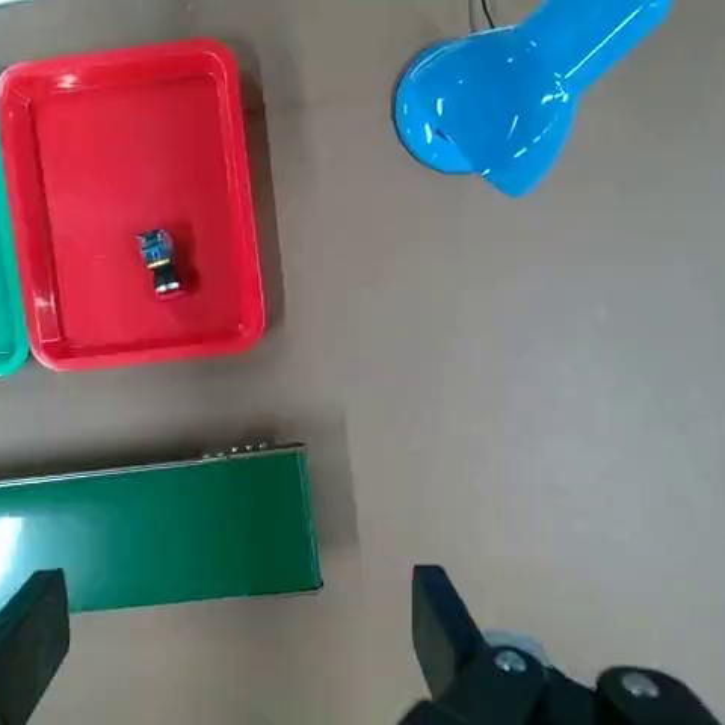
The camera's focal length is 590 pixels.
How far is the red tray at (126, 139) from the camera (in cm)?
62.4
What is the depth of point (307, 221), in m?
0.654
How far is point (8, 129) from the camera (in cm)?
62.7
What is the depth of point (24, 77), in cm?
62.0
